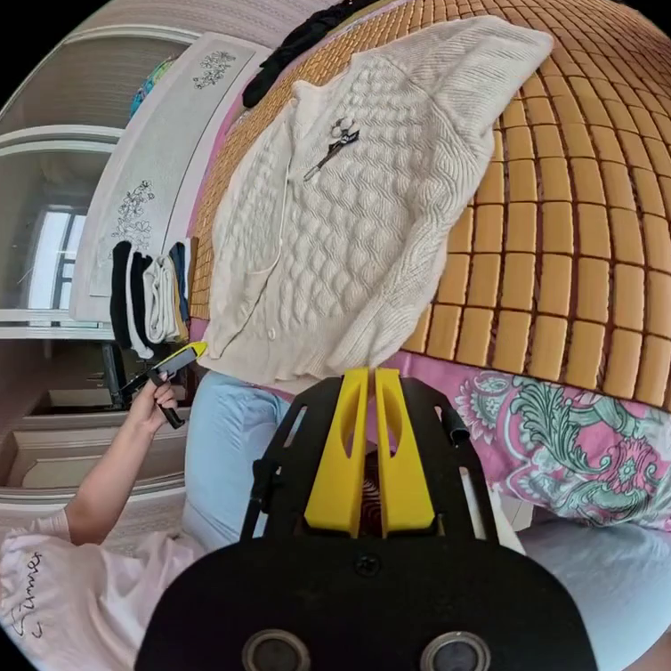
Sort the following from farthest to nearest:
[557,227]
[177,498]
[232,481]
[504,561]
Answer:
[177,498] → [232,481] → [557,227] → [504,561]

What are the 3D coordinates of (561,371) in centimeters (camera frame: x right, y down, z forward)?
(14.0, 1.8, 11.3)

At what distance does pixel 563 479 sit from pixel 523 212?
0.193 meters

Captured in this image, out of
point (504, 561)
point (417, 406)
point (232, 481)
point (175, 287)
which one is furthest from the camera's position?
point (175, 287)

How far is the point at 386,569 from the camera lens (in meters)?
0.036

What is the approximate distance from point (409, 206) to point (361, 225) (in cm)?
5.3

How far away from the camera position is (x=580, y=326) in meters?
0.107

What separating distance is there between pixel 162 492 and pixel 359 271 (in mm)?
1867

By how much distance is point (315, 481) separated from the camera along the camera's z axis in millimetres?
64

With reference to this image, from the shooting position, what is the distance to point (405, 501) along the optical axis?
0.055 m

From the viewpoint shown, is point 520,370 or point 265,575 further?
point 520,370

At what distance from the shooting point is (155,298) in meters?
0.731

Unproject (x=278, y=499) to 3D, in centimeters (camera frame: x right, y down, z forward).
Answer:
(-1.7, 4.4, 5.9)

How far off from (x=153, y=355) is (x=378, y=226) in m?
0.870

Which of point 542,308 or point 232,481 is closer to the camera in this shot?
point 542,308

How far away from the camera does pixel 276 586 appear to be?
3.4 centimetres

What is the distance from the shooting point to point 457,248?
0.580ft

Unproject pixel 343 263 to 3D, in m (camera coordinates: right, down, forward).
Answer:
(0.006, -0.071, 0.245)

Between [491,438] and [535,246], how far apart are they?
0.140 meters

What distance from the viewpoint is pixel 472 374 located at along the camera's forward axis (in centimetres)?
16.1

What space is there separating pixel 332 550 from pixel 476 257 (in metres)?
0.194

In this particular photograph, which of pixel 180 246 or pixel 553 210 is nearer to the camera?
pixel 553 210

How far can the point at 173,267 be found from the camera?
785 mm
